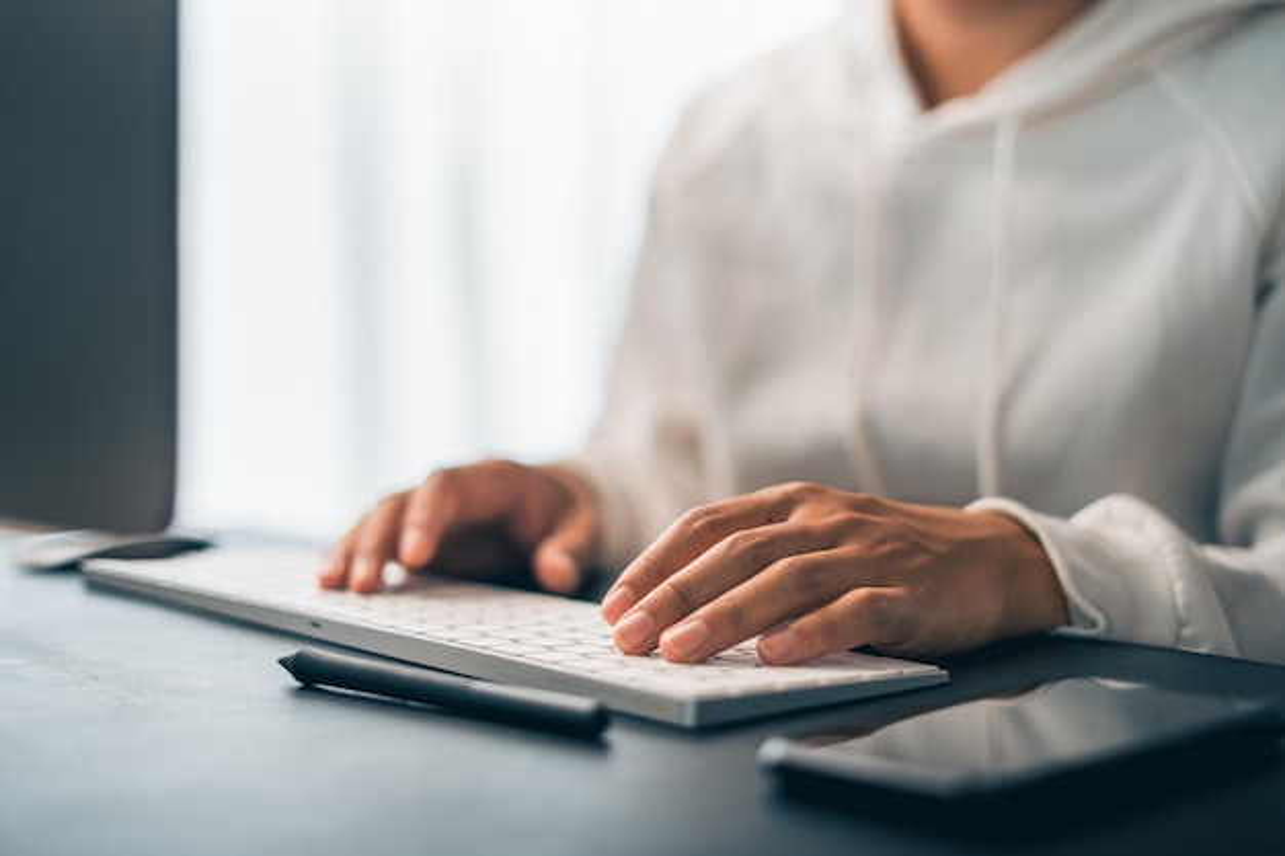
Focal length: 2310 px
how wide would u say the hoodie drawstring seen at [994, 308] is
Measure in cm.
0.7

The black device seen at [1031, 756] — real length, in cm?
15.3

Edge to edge, how wide is the black pen, in cm?
1.1

In this picture, how far from the camera is the hoodie drawstring seen at [994, 308], in cm?
135.6

depth from camera for the black device seen at [1031, 756]
Measure in cm.
69.0

